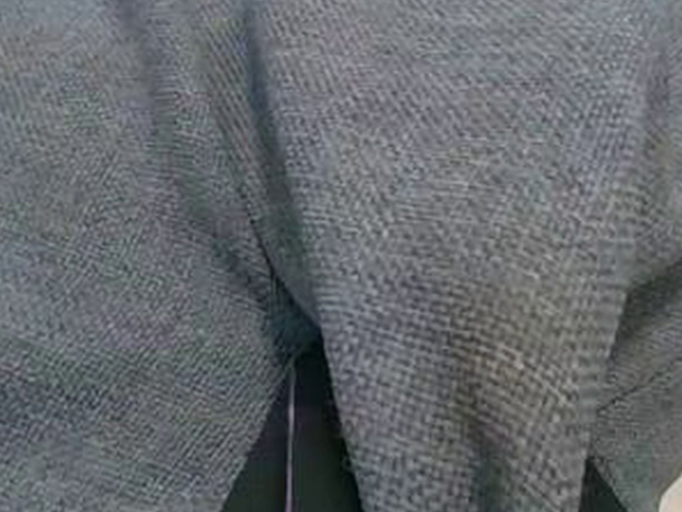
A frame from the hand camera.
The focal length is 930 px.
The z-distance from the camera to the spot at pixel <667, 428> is 0.12 meters.
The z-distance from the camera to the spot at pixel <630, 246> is 0.08 meters.
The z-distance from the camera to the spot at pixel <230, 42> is 0.12 meters.
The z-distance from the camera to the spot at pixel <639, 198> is 0.09 meters.
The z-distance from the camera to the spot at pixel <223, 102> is 0.12 meters.
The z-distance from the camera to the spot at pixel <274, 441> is 0.08 meters.
